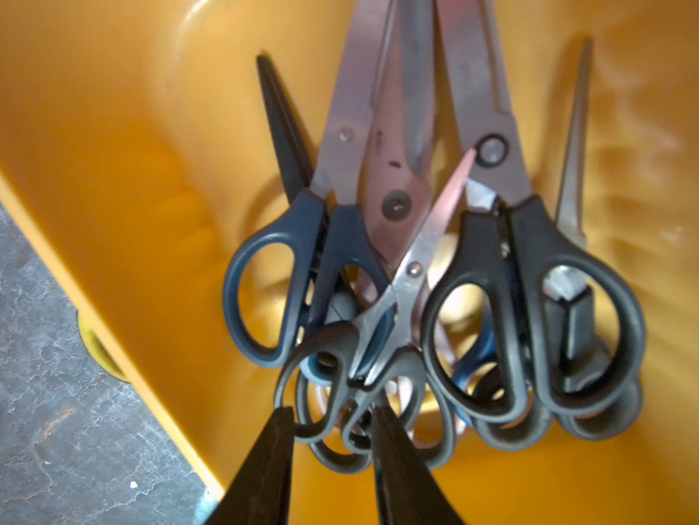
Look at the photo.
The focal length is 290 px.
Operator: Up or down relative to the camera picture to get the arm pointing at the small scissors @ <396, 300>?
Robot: up
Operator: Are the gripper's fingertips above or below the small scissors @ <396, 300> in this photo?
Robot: below
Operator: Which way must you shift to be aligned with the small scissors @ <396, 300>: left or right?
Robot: right
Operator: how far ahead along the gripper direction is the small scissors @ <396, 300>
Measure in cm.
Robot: ~2.6 cm
